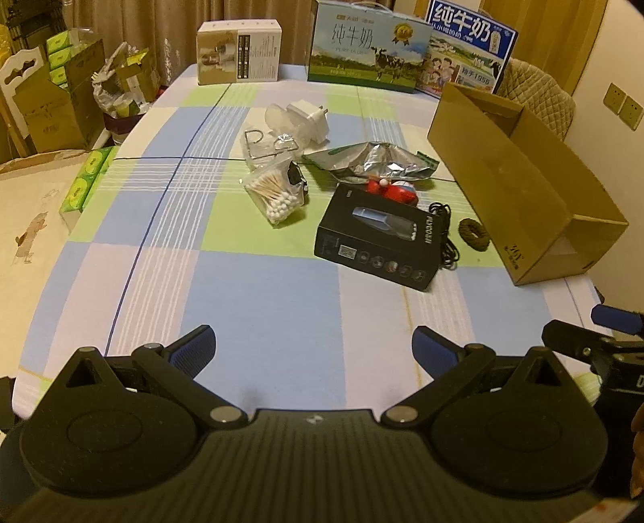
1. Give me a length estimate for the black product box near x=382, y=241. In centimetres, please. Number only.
12.3
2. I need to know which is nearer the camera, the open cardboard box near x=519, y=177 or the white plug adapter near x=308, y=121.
open cardboard box
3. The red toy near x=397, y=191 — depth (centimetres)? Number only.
34.6
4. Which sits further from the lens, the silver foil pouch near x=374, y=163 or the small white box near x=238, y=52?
small white box
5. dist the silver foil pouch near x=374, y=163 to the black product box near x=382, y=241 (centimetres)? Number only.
16.1
